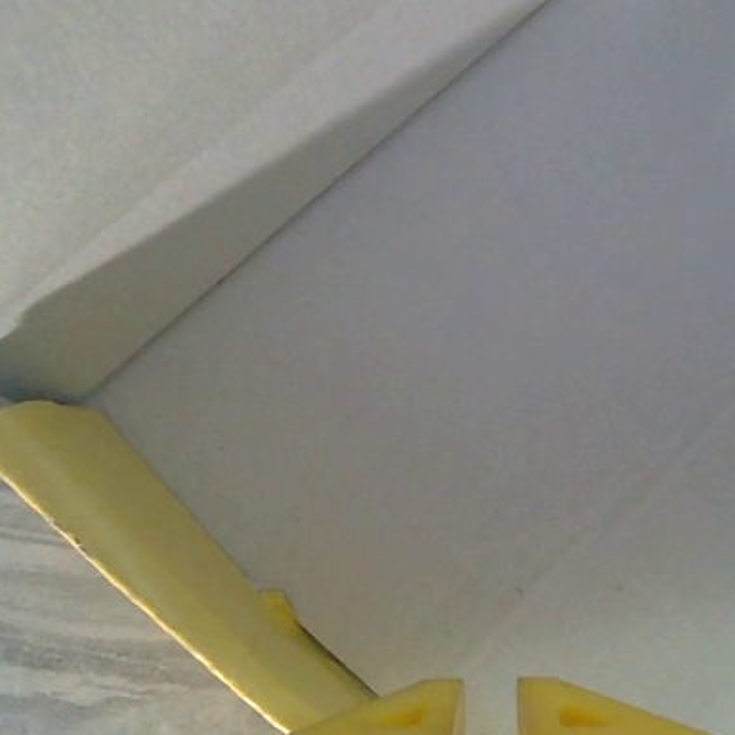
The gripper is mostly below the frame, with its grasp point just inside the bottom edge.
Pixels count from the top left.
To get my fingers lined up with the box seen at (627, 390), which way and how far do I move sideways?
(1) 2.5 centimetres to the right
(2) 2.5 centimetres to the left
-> (1)
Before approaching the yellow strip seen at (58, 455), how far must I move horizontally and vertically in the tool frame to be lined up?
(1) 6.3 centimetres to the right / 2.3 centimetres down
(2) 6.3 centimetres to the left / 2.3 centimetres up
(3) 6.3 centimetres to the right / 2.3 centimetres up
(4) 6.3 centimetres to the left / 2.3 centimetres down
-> (2)
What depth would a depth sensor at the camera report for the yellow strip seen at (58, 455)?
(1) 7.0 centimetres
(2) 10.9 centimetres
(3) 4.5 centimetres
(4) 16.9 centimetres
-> (2)
